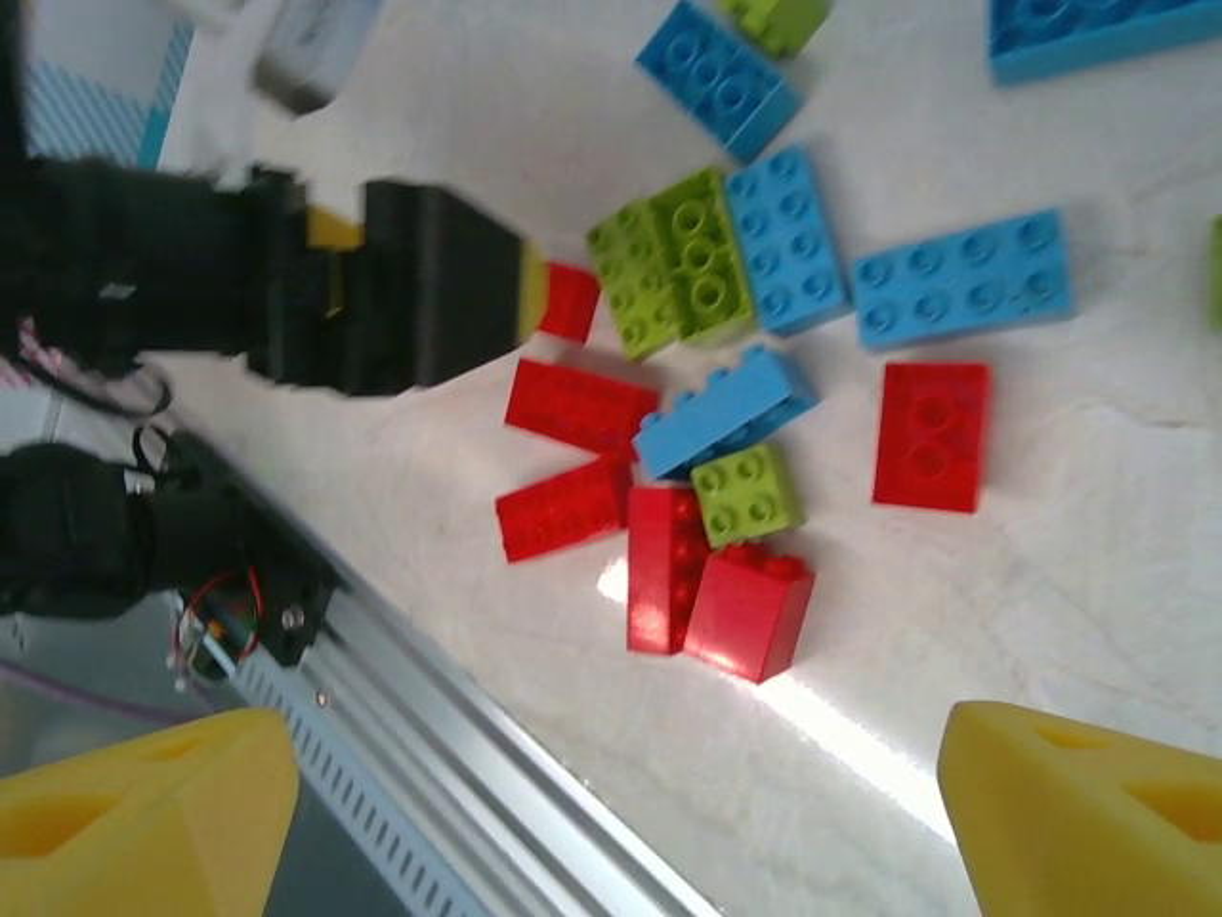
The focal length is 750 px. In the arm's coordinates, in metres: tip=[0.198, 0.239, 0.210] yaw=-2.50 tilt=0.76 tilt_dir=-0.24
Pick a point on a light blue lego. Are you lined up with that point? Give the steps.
Light blue lego: at (715, 75)
Spot straight below the gripper: (911, 606)
Error right in the picture ~ -0.059 m
Error up in the picture ~ 0.207 m
Picture right, in the arm's axes = (cos(yaw), sin(yaw)) = (cos(-2.50), sin(-2.50)) = (-0.801, -0.598)
Picture up, in the arm's axes = (-sin(yaw), cos(yaw)) = (0.598, -0.801)
Move = error right * picture right + error up * picture up = -0.059 * (-0.801, -0.598) + 0.207 * (0.598, -0.801) = (0.171, -0.131) m
Goal = tip + move = (0.198, 0.239) + (0.171, -0.131) = (0.369, 0.108) m
Length of the move = sqrt(0.171**2 + (-0.131)**2) = 0.215 m
Lined up (within 0.02 m)? 0.215 >= 0.02, so no
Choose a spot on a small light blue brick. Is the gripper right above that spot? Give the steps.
Small light blue brick: at (787, 243)
Spot straight below the gripper: (911, 606)
Error right in the picture ~ -0.032 m
Error up in the picture ~ 0.131 m
Picture right, in the arm's axes = (cos(yaw), sin(yaw)) = (cos(-2.50), sin(-2.50)) = (-0.801, -0.598)
Picture up, in the arm's axes = (-sin(yaw), cos(yaw)) = (0.598, -0.801)
Move = error right * picture right + error up * picture up = -0.032 * (-0.801, -0.598) + 0.131 * (0.598, -0.801) = (0.104, -0.086) m
Goal = tip + move = (0.198, 0.239) + (0.104, -0.086) = (0.302, 0.153) m
Length of the move = sqrt(0.104**2 + (-0.086)**2) = 0.135 m
Lined up (within 0.02 m)? 0.135 >= 0.02, so no
